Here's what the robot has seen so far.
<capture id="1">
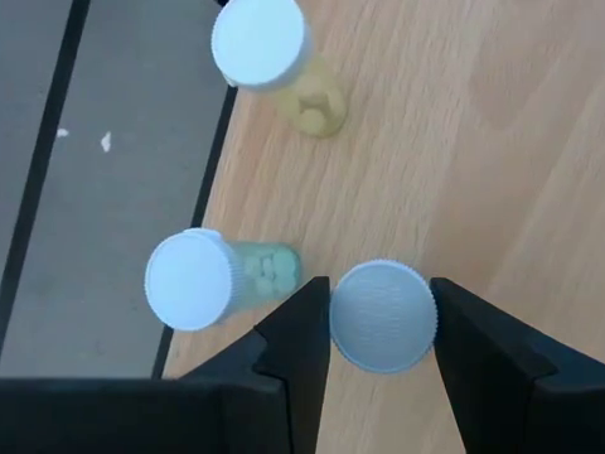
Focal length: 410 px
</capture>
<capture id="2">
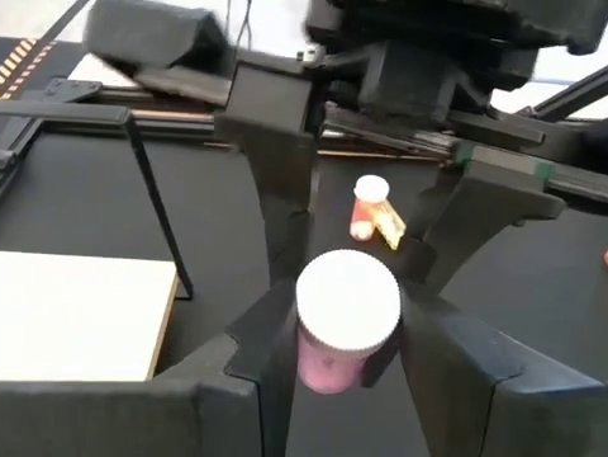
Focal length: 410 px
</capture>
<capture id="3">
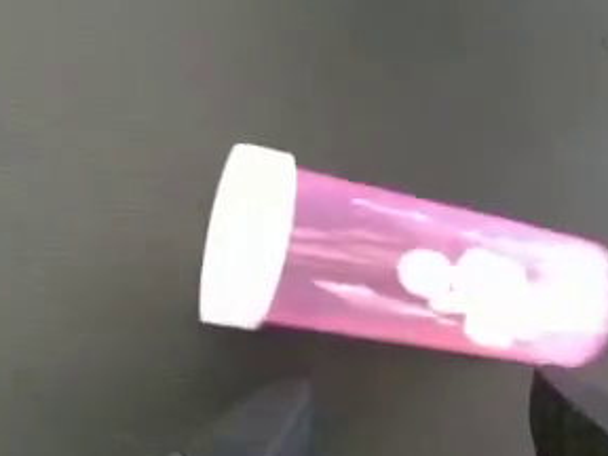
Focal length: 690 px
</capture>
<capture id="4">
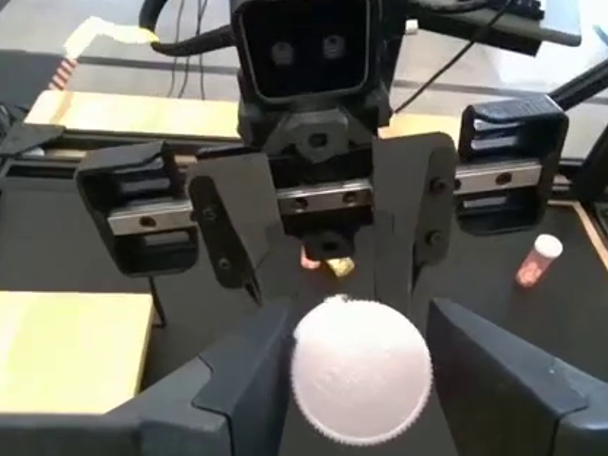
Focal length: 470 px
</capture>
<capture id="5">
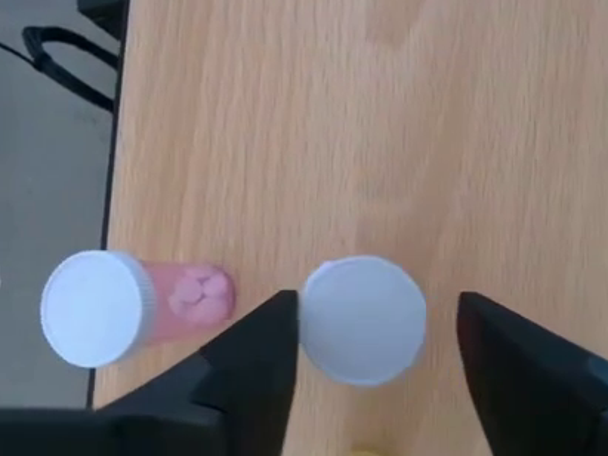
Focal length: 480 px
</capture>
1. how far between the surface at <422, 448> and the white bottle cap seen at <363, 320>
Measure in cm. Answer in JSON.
{"result_cm": 7.6}
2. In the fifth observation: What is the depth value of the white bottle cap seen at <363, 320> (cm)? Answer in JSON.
{"result_cm": 10.0}
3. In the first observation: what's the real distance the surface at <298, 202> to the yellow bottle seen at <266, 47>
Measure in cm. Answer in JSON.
{"result_cm": 6.7}
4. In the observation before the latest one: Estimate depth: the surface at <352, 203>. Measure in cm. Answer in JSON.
{"result_cm": 19.2}
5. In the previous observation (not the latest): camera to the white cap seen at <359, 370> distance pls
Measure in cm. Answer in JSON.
{"result_cm": 8.9}
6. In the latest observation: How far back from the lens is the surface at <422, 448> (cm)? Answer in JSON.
{"result_cm": 15.0}
